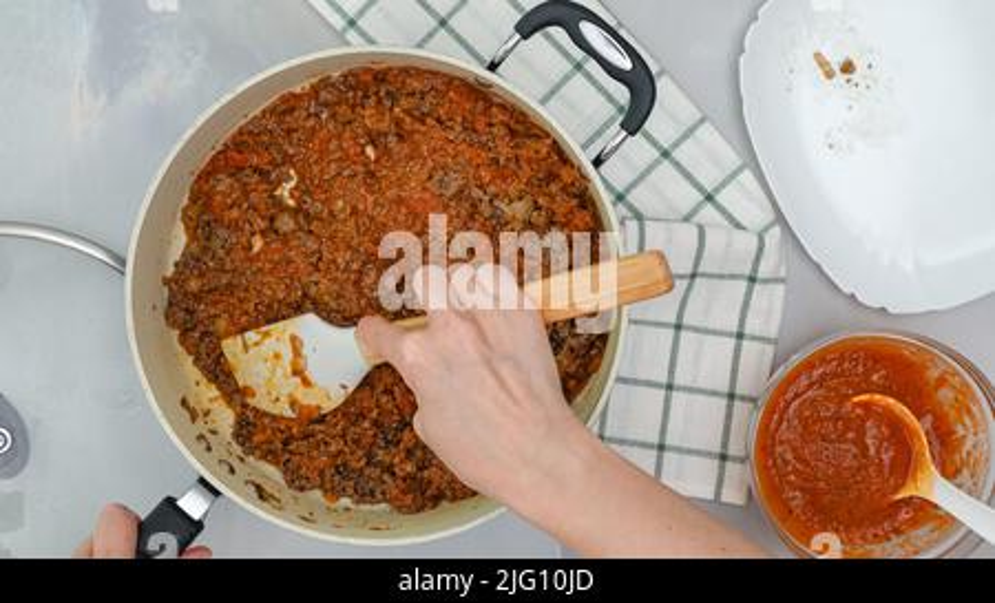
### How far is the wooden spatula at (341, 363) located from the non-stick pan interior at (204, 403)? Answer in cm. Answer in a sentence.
The direct distance between the wooden spatula at (341, 363) and the non-stick pan interior at (204, 403) works out to 12.0cm.

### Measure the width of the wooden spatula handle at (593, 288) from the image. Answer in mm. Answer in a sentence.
Width-wise, the wooden spatula handle at (593, 288) comes in at 25mm.

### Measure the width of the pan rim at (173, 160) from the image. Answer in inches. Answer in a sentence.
Side to side, the width of the pan rim at (173, 160) is about 11.5in.

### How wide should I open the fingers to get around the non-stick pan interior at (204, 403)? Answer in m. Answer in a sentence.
In reality, the non-stick pan interior at (204, 403) is 0.282m wide.

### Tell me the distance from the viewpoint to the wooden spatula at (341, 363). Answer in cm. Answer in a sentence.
The wooden spatula at (341, 363) has a depth from the camera of 98.6cm.

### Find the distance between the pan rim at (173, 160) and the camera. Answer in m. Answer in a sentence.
The pan rim at (173, 160) appears at a camera distance of 0.988m.

